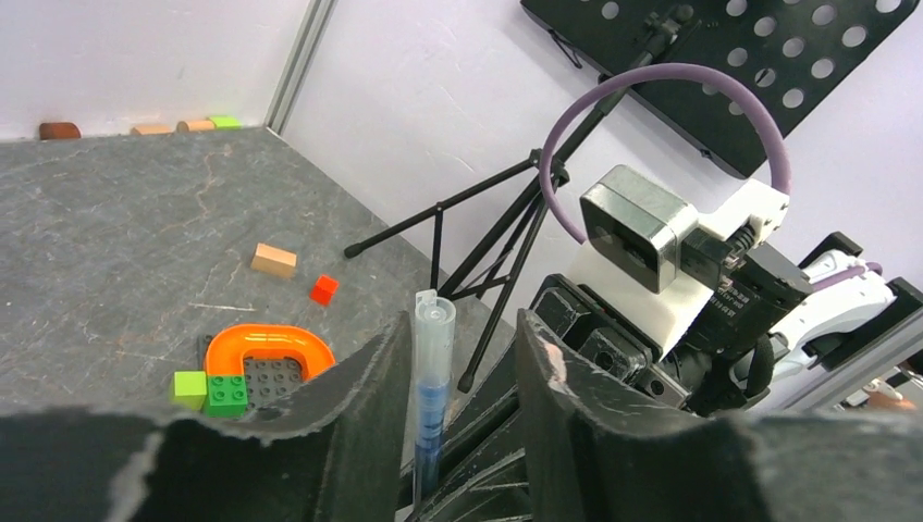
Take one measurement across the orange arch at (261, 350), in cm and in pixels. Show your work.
Physical span ≈ 12.1 cm
Edge pixels: (208, 348), (332, 354)
Apparent span = sqrt((332 - 208)^2 + (354 - 348)^2) = 124 px
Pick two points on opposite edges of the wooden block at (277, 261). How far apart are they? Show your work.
Physical span ≈ 5.0 cm
Edge pixels: (255, 255), (295, 267)
Apparent span = sqrt((295 - 255)^2 + (267 - 255)^2) = 42 px
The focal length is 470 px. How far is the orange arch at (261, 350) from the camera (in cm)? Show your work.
Distance = focal length * physical span / apparent span = 470 * 12.1 / 124 = 45.9 cm
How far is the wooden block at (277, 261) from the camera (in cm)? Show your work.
Distance = focal length * physical span / apparent span = 470 * 5.0 / 42 = 56.0 cm
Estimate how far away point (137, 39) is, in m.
0.602
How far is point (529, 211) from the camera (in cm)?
69.1
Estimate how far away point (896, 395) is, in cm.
76.8
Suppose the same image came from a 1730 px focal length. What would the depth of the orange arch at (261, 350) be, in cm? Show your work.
Distance = focal length * physical span / apparent span = 1730 * 12.1 / 124 = 168.8 cm
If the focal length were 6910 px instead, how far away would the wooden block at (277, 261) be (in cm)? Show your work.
Distance = focal length * physical span / apparent span = 6910 * 5.0 / 42 = 822.6 cm
